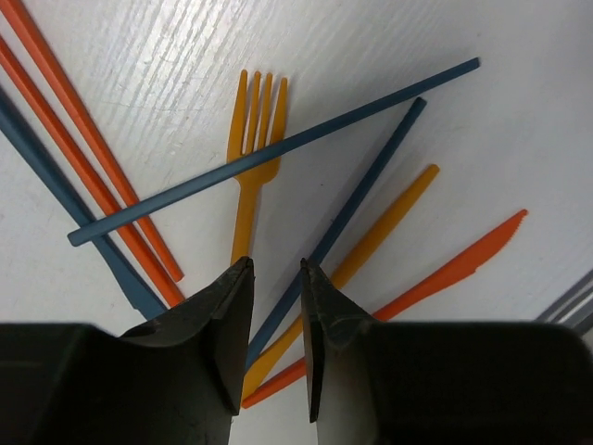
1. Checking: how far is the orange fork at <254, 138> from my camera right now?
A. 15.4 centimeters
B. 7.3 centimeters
A
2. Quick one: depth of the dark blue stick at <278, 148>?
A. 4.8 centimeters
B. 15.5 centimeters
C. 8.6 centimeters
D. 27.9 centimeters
B
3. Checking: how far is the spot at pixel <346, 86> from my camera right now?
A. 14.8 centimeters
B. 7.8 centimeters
A
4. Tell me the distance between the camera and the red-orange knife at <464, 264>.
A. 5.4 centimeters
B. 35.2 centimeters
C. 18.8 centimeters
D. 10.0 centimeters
C
